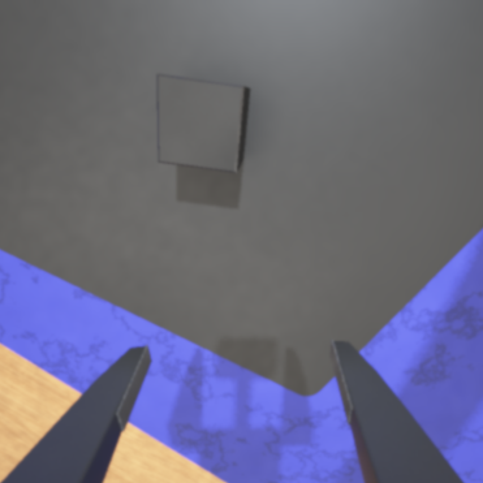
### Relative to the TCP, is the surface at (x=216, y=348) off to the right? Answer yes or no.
No.

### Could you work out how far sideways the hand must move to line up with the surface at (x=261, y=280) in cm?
Right: 0.8 cm.

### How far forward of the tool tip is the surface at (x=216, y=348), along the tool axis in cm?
14.4 cm.

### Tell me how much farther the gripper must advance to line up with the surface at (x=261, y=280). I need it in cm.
14.4 cm.

